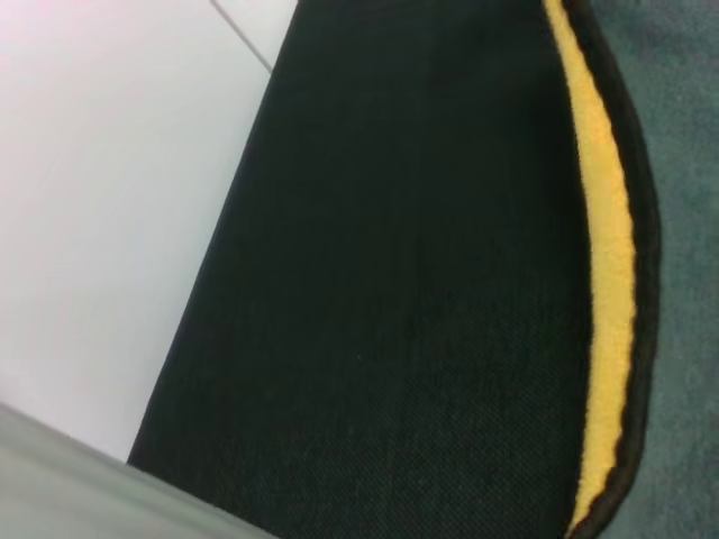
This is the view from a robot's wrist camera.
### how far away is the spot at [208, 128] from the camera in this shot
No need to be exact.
48 centimeters

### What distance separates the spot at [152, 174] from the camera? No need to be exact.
44 centimeters

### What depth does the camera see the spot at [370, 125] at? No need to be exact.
44 centimeters

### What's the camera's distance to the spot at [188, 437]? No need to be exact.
37 centimeters

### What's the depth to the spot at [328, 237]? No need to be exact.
40 centimeters

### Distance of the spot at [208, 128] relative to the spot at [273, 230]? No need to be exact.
11 centimeters

